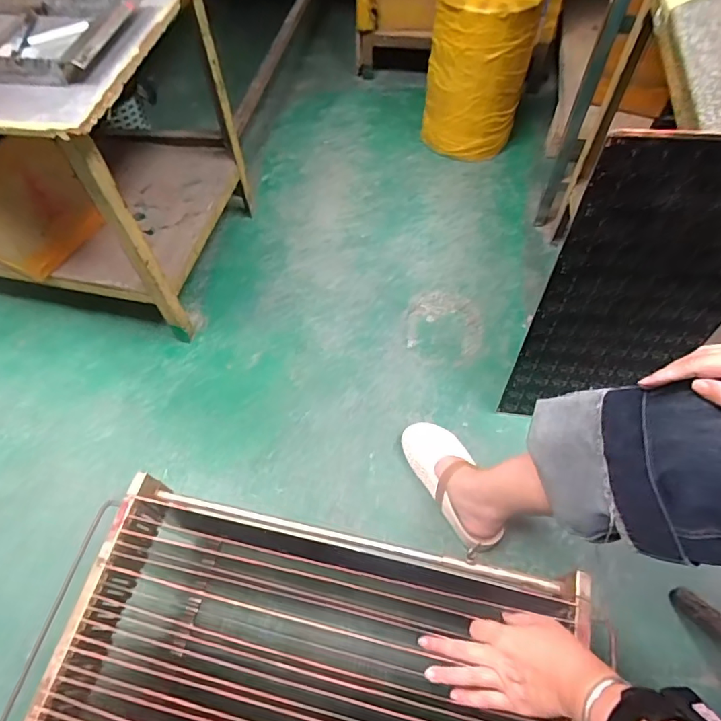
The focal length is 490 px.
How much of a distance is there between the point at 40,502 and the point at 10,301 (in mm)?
485

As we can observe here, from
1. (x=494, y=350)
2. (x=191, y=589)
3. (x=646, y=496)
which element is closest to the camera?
(x=646, y=496)

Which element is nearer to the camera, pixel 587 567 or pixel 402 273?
pixel 587 567

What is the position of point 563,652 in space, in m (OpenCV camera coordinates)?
(0.187, 0.271, 0.455)

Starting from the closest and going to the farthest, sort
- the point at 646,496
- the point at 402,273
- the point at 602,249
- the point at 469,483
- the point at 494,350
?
the point at 646,496, the point at 602,249, the point at 469,483, the point at 494,350, the point at 402,273

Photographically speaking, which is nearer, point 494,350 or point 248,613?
point 248,613

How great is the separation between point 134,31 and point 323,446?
26.44 inches

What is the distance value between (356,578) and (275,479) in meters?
0.329

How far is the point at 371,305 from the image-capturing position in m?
1.039

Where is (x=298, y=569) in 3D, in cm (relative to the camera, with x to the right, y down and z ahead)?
(-7.3, 24.2, 55.7)

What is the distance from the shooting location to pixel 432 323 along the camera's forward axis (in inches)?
40.50

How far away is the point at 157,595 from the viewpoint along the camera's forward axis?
0.541 meters

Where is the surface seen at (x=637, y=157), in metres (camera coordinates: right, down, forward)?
(0.275, -0.202, 0.509)

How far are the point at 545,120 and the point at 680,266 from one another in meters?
0.944

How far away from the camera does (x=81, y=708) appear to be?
488 mm

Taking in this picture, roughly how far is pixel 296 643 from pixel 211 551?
141 mm

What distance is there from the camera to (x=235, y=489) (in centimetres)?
82.7

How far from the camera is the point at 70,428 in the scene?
89.1 cm

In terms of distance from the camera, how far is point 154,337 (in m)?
1.002

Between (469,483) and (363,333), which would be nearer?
(469,483)

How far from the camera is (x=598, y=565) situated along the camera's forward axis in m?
0.776

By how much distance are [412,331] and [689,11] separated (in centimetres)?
61.2

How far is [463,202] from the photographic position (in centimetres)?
120.1
